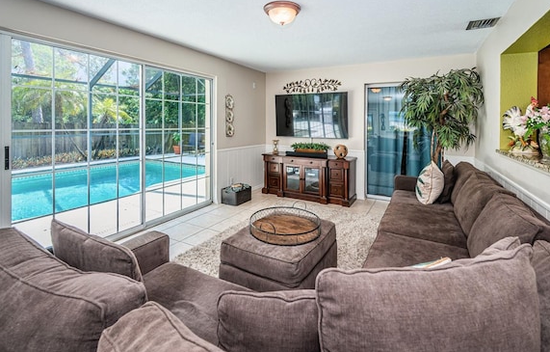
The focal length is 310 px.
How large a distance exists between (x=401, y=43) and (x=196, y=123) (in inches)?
124

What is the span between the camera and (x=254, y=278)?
6.81 ft

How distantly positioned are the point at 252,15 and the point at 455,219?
2750mm

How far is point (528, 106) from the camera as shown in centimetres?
270

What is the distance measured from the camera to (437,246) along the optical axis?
2137 millimetres

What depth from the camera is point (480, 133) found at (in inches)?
167

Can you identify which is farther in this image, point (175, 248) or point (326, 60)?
point (326, 60)

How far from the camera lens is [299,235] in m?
2.29

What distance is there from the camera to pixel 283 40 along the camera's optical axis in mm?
4084

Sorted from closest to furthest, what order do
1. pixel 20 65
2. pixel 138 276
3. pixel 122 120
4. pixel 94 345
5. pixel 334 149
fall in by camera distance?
1. pixel 94 345
2. pixel 138 276
3. pixel 20 65
4. pixel 122 120
5. pixel 334 149

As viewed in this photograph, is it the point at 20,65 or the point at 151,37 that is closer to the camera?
the point at 20,65

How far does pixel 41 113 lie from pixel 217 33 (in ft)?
6.68

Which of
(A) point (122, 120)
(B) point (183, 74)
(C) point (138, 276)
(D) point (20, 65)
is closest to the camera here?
(C) point (138, 276)

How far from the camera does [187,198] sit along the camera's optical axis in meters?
4.82

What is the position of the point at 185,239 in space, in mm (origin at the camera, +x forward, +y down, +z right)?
(3672, 755, -1060)

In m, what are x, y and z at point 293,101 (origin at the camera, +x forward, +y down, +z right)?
(6.06, -1.43, 0.35)

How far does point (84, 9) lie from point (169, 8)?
816 mm

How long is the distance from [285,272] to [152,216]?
9.29ft

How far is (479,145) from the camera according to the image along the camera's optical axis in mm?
4331

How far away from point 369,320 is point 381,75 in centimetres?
534

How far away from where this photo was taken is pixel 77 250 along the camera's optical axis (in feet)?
3.99

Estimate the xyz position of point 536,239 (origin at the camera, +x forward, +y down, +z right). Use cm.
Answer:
(137, 28, 117)

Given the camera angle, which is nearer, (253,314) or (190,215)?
(253,314)
